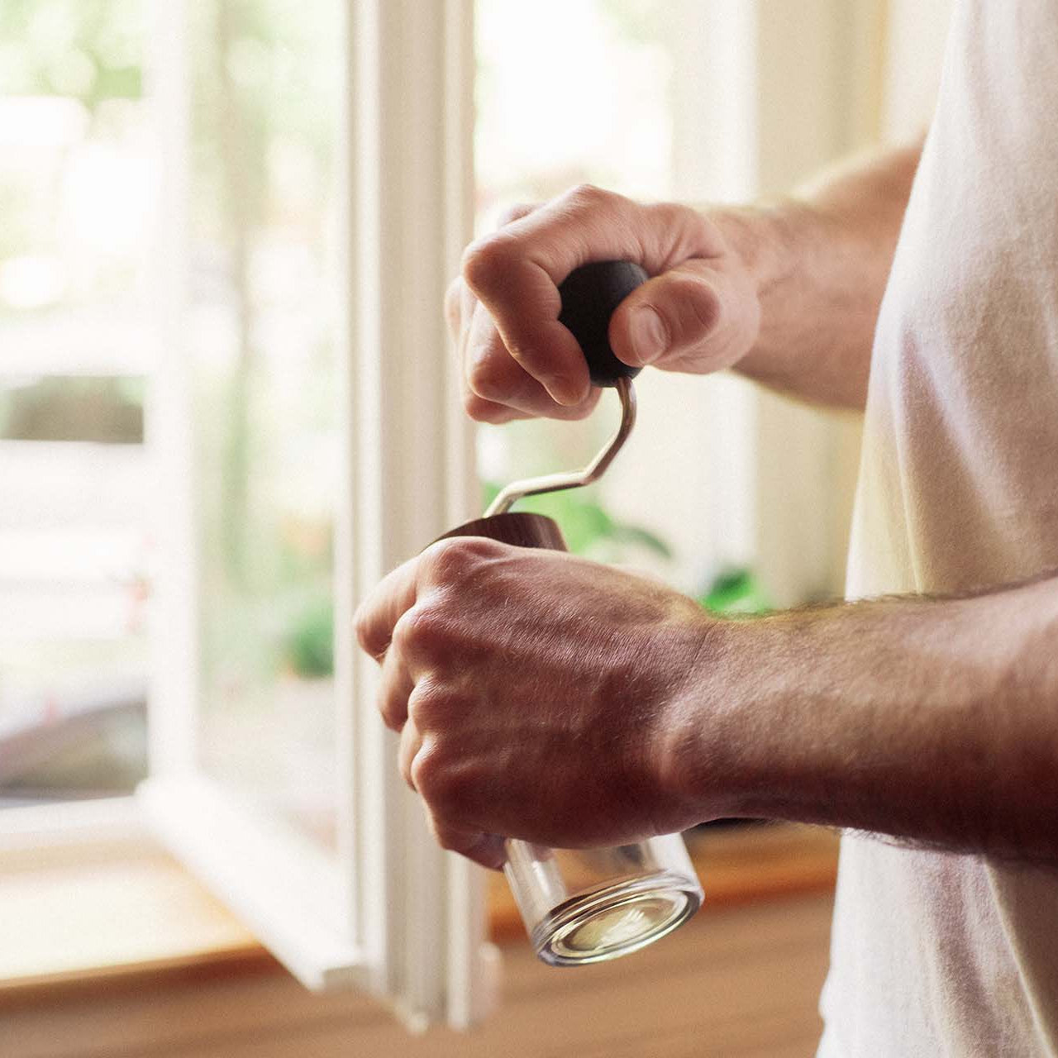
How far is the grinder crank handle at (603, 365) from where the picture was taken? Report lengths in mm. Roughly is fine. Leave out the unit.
666
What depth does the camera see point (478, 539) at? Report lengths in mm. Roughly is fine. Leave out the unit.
657
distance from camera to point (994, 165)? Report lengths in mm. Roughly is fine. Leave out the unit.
679
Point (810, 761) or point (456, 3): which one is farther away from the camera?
point (456, 3)
